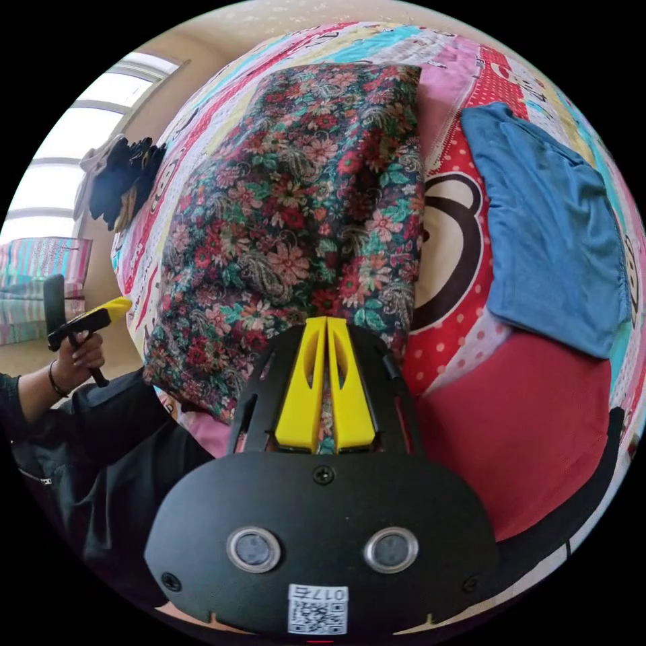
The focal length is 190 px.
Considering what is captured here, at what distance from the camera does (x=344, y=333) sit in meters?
0.106

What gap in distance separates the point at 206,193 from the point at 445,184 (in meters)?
0.251

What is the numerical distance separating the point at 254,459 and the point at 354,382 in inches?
1.97

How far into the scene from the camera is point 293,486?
0.135 feet

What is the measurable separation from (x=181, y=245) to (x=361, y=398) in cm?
24.9

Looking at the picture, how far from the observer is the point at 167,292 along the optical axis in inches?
7.36

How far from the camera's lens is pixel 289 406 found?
7.0cm

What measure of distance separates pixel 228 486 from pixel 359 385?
62mm

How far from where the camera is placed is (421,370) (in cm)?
14.3

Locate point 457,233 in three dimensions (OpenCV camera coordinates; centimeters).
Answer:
(11.5, -8.2, 12.3)

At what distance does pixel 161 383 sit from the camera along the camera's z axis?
8.04 inches

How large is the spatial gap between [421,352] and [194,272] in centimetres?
23.9

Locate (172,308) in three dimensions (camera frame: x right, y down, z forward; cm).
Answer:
(-18.0, -2.7, 18.4)

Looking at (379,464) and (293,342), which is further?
(293,342)

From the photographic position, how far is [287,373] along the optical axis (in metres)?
0.083

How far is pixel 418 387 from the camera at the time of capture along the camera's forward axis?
5.73 inches

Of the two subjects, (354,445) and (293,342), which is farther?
(293,342)

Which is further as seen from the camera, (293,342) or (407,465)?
(293,342)

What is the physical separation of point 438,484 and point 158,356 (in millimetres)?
304

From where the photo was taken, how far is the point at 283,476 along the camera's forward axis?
1.71 inches

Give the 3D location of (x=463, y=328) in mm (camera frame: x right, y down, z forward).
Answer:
(117, -2, 131)
